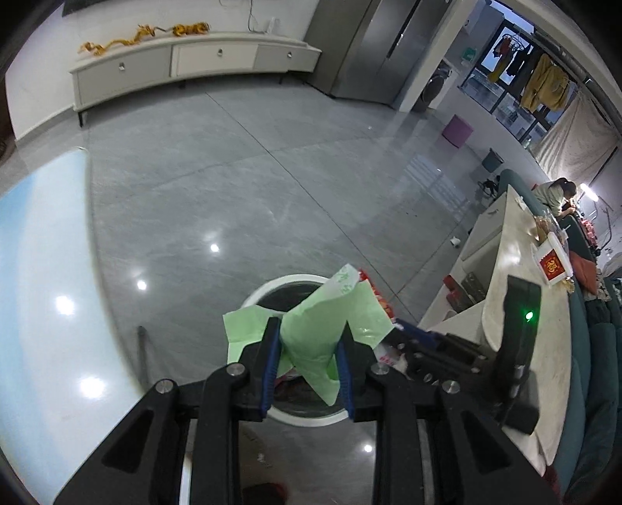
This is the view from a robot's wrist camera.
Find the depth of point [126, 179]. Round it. 2 ft
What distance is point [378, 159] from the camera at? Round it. 4 ft
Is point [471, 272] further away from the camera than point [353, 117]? no
